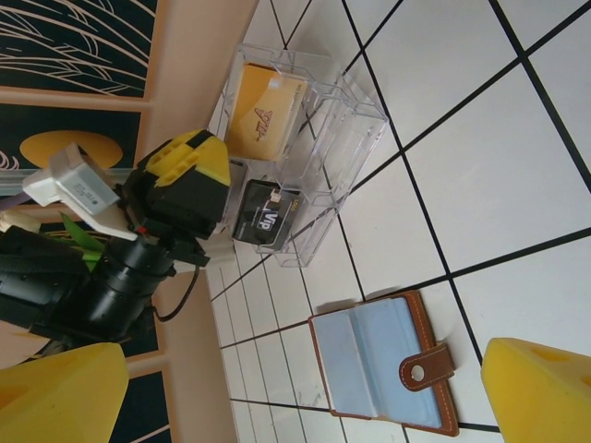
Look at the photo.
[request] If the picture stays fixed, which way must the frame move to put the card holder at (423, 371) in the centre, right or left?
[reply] right
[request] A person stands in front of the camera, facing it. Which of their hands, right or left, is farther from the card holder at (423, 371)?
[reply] right
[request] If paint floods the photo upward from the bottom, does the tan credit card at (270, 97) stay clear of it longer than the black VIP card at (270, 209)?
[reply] yes
